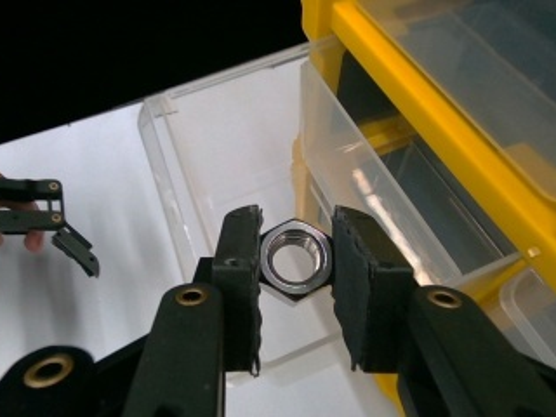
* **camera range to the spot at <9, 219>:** 22.8 centimeters
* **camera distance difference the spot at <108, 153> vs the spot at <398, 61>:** 25.7 centimeters
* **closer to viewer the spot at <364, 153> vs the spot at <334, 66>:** the spot at <364, 153>
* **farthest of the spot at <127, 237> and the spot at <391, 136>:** the spot at <127, 237>
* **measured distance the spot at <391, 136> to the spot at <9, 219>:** 24.7 centimeters
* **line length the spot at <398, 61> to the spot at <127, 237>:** 28.9 centimeters
